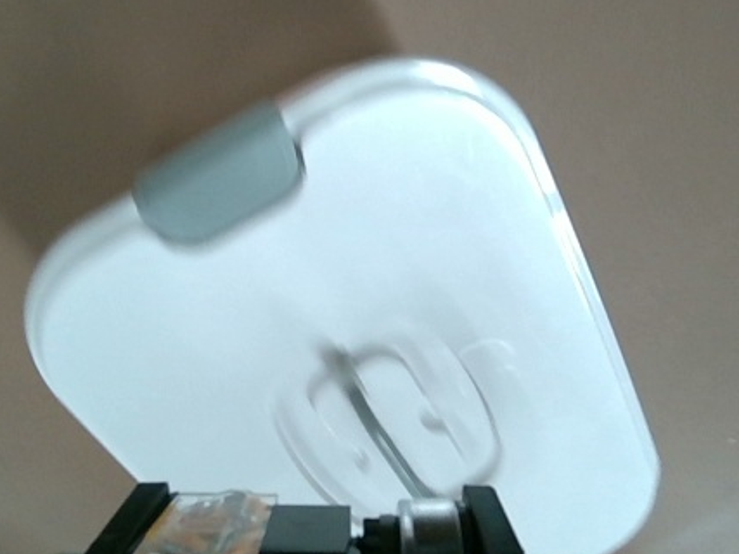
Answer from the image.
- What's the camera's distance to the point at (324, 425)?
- Around 32.4 cm.
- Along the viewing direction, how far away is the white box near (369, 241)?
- It's roughly 28.0 cm from the lens.
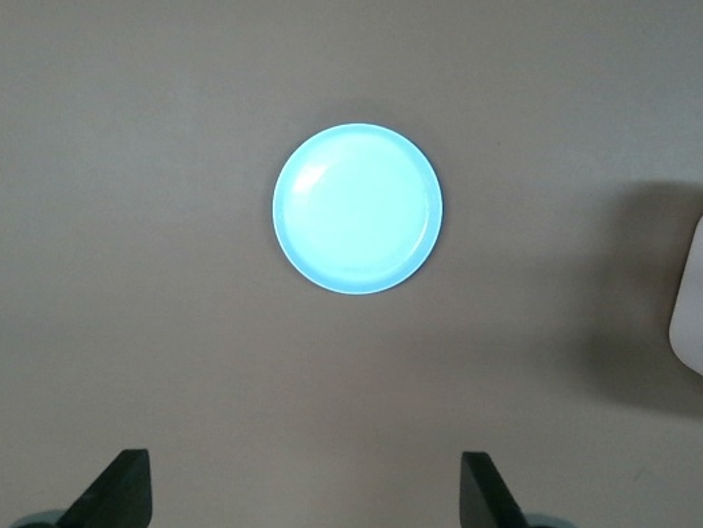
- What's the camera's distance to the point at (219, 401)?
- Around 62.7 cm.
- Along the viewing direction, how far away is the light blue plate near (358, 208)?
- It's roughly 58.9 cm from the lens.
